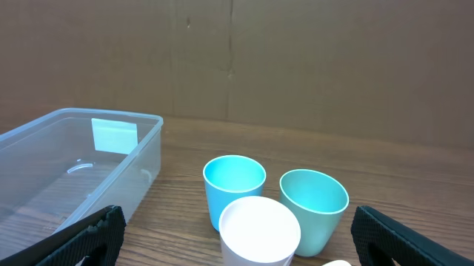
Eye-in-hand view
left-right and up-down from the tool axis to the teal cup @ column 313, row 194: Right by 10 cm and down by 13 cm.
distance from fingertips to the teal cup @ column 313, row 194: 25 cm.
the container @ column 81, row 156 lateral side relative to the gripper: Left.
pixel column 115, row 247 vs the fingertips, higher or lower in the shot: Lower.
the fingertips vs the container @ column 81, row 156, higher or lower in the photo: Lower.
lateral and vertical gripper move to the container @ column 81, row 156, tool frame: Left by 28 cm and down by 15 cm.
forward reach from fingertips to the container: 30 cm.
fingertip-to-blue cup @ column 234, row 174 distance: 24 cm.
